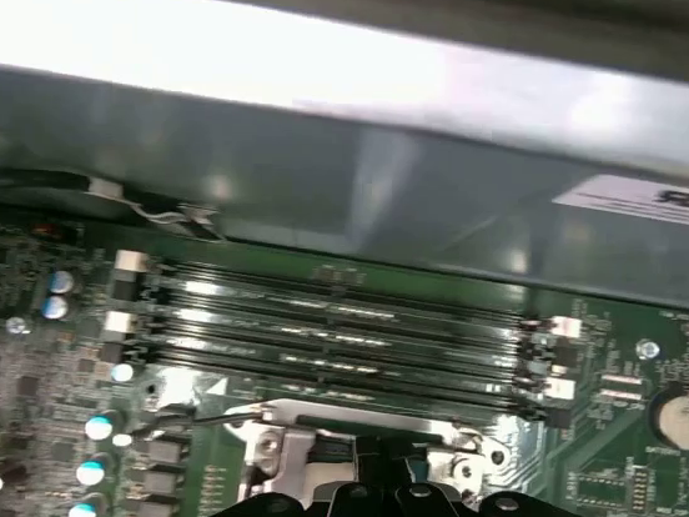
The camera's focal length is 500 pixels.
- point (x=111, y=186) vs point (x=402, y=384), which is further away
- Point (x=402, y=384).
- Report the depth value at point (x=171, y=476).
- 6.5 inches.
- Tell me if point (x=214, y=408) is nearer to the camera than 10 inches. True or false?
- True.
